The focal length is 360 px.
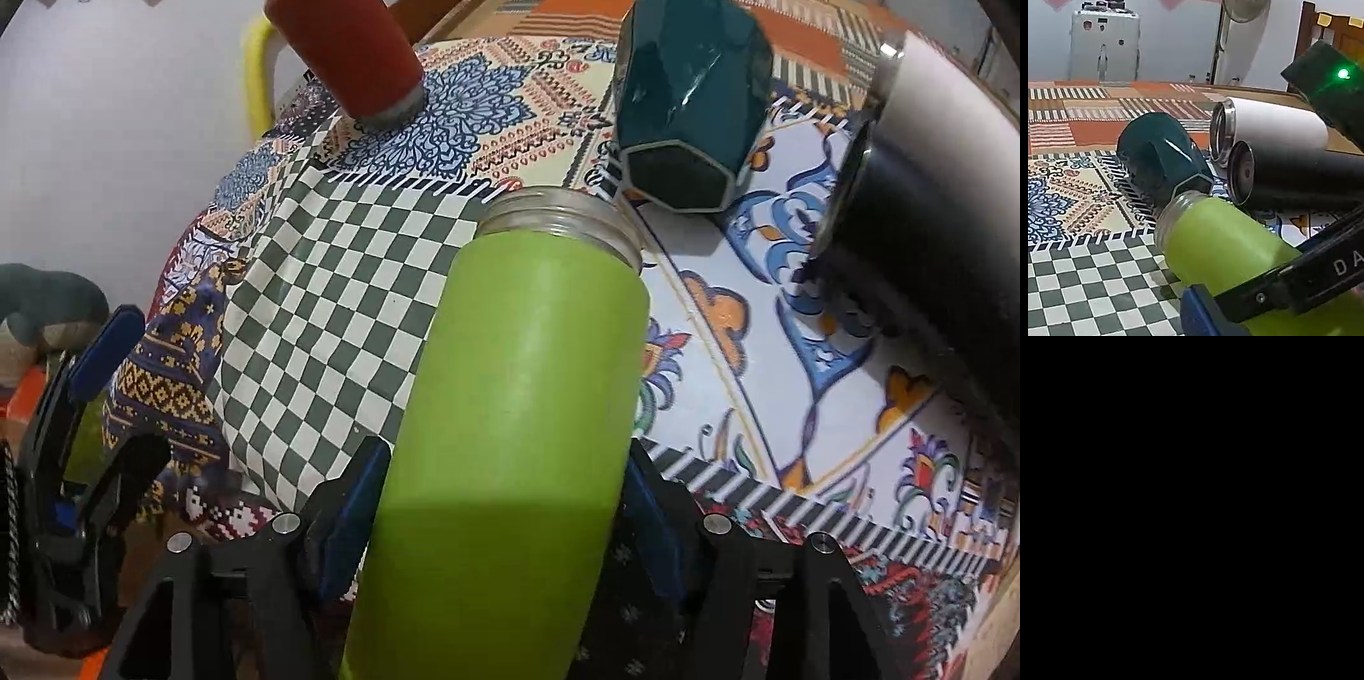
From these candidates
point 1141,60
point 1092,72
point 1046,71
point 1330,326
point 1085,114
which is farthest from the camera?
point 1141,60

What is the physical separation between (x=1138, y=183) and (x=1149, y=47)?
2108 mm

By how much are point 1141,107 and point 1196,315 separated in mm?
1108

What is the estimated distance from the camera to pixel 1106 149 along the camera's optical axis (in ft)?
2.745

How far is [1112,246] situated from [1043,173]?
0.136m

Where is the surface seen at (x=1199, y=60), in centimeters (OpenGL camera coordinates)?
(5.2, 75.5, -246.6)

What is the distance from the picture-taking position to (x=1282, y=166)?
33.4 cm

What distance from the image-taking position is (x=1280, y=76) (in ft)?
6.698

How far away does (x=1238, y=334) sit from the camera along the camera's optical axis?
86 mm

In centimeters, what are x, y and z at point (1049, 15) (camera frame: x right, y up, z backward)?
(-81.4, 94.3, -187.8)

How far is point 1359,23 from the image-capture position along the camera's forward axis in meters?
1.450

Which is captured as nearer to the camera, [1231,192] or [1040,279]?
[1040,279]

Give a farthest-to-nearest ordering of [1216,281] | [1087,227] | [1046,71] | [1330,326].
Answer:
[1046,71], [1087,227], [1216,281], [1330,326]

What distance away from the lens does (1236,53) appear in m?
2.383

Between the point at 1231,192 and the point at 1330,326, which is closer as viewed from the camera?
the point at 1330,326

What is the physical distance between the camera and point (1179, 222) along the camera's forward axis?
225 mm

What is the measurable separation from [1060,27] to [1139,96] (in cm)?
105.5

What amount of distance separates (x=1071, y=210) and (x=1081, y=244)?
0.158ft

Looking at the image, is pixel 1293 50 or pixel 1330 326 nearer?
pixel 1330 326

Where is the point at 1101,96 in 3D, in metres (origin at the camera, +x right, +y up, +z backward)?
(-0.325, 0.256, -1.213)

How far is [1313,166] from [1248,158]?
70mm

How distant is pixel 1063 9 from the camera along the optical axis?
1.902m

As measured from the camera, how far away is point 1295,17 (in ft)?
6.075
